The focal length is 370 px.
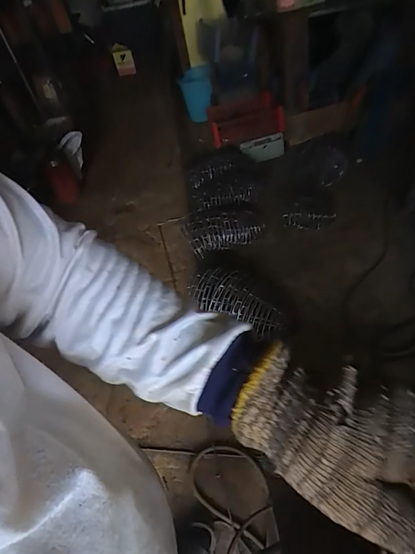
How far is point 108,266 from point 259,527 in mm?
1058

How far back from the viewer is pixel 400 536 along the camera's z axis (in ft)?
0.703

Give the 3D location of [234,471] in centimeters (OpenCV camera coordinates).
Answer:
(8.6, 62.0, 118.0)

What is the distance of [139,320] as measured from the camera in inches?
10.89

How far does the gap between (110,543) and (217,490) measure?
1064 mm

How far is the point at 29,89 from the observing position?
7.747 feet

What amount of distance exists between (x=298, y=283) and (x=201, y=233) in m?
0.543

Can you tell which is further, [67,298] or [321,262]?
[321,262]

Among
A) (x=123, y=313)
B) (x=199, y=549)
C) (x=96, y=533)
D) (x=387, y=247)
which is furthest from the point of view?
(x=387, y=247)

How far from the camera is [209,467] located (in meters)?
1.195

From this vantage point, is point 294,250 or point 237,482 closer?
point 237,482

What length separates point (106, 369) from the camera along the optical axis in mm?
298

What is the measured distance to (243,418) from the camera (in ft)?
0.808

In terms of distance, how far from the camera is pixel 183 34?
2081mm

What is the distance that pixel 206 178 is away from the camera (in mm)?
2348

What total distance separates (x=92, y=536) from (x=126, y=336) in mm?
124

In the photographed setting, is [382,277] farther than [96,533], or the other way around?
[382,277]

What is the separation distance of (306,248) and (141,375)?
173.2cm

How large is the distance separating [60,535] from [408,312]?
1.667 metres

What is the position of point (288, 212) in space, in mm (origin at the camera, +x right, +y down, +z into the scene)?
(449, -358, 2064)

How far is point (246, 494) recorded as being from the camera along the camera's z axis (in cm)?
112.7

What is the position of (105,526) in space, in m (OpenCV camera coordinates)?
(-0.059, 0.144, 0.214)

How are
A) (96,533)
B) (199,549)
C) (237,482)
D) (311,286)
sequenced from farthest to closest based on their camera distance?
1. (311,286)
2. (237,482)
3. (199,549)
4. (96,533)
